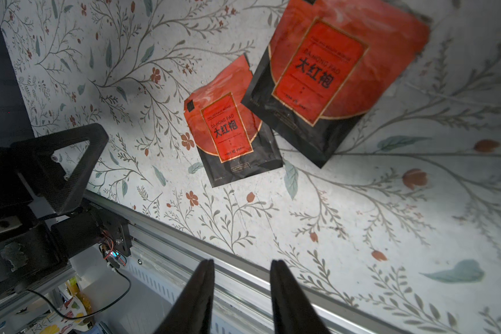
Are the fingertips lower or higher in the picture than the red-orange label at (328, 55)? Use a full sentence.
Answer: In the picture, the fingertips appear lower than the red-orange label at (328, 55).
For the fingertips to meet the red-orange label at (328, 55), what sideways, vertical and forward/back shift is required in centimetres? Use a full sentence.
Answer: My fingers reach the red-orange label at (328, 55) once I move 5.1 centimeters right, 8.8 centimeters up and 7.2 centimeters forward.
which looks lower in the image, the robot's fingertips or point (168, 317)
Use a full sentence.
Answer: In the image, point (168, 317) appears lower than the robot's fingertips.
